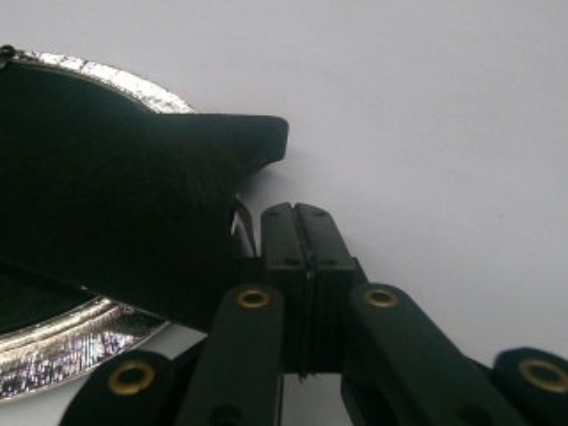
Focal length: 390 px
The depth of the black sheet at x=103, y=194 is 0.095 m.
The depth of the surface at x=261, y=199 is 0.121 m.
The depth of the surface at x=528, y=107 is 0.171 m.
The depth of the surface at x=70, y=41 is 0.161 m.
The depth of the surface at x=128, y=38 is 0.166 m.
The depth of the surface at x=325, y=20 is 0.188 m.
